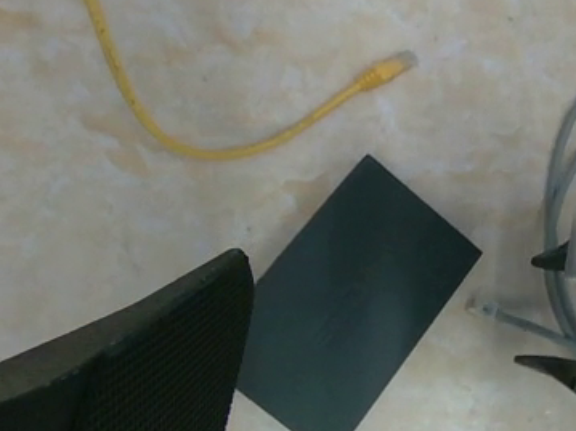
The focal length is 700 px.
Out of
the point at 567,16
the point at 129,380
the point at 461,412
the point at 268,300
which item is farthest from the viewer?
the point at 567,16

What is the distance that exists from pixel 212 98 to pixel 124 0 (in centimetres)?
8.1

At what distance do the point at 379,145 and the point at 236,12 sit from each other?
12.8cm

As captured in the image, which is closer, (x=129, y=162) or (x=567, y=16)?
(x=129, y=162)

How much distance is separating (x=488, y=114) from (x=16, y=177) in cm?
30.1

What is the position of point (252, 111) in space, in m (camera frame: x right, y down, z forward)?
(-0.021, -0.068, 0.463)

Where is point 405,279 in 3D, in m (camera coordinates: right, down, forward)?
(0.074, 0.041, 0.436)

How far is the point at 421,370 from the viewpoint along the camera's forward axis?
454mm

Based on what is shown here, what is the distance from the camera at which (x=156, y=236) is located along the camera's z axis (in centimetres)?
44.7

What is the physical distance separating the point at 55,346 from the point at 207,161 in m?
0.356

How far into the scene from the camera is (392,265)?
1.431 feet

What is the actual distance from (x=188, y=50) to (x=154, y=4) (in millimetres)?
36

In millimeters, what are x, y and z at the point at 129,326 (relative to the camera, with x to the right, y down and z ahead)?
(-22, 16, 108)

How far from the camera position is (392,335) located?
0.431 metres

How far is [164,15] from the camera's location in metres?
0.464

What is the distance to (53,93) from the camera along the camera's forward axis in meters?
0.451

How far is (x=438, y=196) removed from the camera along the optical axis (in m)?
0.470

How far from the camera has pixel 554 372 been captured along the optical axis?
1.221 ft

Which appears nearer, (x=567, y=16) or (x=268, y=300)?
(x=268, y=300)

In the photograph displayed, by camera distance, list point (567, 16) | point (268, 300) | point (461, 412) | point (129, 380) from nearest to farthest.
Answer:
point (129, 380) < point (268, 300) < point (461, 412) < point (567, 16)

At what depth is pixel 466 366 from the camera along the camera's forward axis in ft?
1.502

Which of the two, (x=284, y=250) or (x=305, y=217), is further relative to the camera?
(x=305, y=217)

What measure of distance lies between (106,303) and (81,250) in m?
0.034
